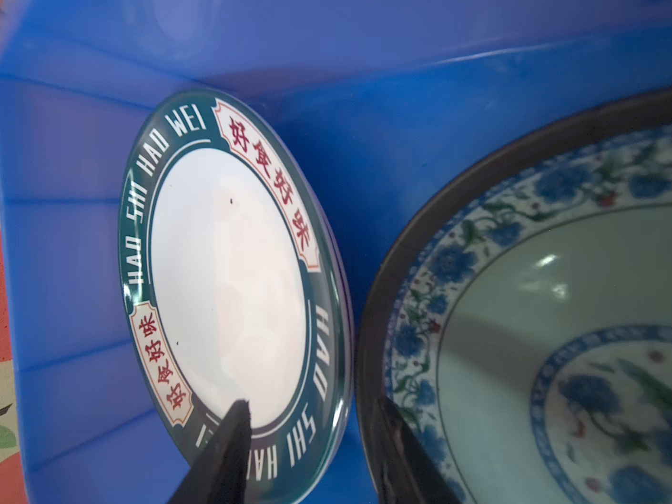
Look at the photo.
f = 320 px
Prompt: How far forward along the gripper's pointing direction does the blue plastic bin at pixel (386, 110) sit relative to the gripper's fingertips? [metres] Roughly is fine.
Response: About 0.06 m.

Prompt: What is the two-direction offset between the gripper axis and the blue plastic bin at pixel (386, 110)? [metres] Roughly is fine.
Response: Right 0.03 m, up 0.07 m.

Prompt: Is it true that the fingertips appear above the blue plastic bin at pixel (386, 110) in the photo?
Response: No.

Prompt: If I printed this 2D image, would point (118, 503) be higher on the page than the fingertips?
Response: No.

